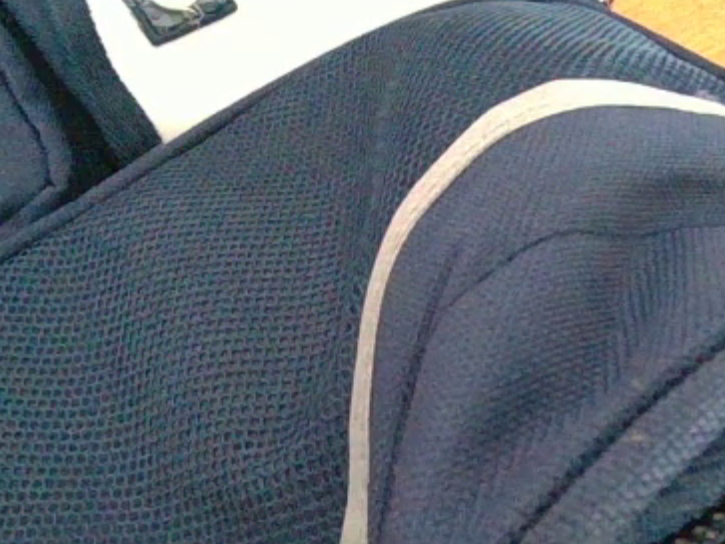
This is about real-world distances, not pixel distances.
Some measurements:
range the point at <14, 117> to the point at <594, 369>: 0.15 metres
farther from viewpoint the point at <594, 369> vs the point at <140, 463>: the point at <140, 463>
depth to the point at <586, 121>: 0.13 metres
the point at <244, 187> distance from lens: 0.17 metres
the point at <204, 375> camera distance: 0.15 metres
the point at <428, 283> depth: 0.12 metres
